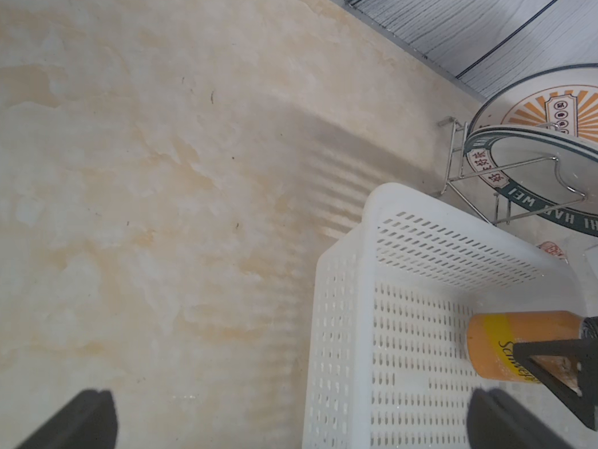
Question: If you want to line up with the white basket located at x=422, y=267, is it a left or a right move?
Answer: For alignment with the white basket, the direction of travel is right.

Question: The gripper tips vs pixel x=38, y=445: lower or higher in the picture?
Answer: The gripper tips are higher in the picture.

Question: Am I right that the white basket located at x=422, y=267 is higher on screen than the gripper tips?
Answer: Yes.

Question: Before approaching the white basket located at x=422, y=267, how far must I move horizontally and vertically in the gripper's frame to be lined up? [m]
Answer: The sideways and vertical offset from the gripper's axis to the white basket located at x=422, y=267 is 0.146 m right and 0.166 m down.

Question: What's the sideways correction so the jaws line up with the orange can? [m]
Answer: Taken left-right from the claw, the orange can is located 0.219 m right.

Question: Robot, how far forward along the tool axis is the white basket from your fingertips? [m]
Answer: In the pointing direction, the distance still to close between the jaws and the white basket is 0.250 m.

